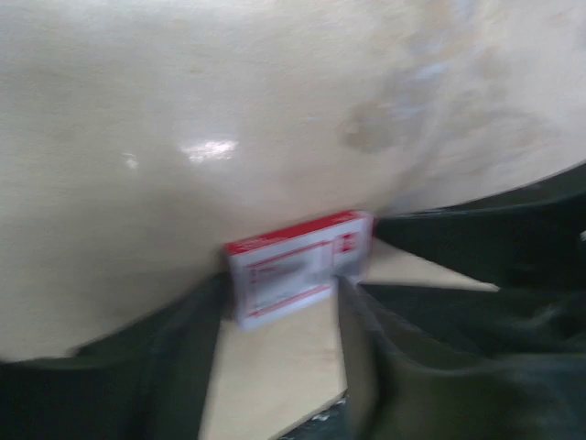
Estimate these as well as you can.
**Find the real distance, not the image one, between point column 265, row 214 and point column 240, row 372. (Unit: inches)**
3.4 in.

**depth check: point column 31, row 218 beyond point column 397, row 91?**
Nope.

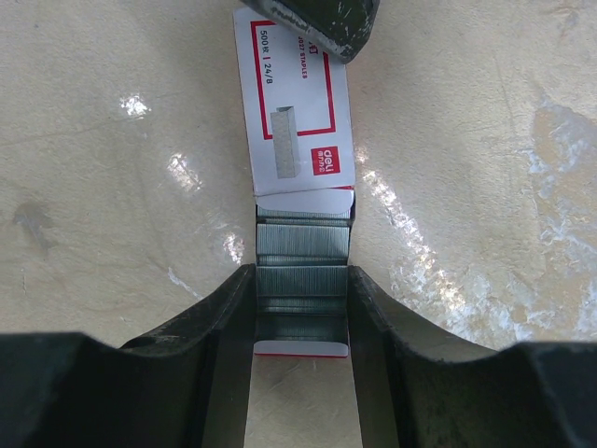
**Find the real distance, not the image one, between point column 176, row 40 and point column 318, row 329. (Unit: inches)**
5.0 in.

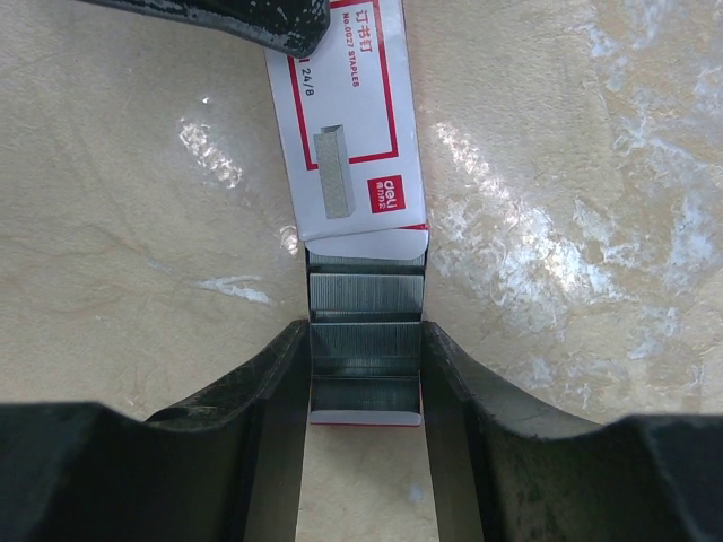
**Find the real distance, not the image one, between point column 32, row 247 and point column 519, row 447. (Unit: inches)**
6.5 in.

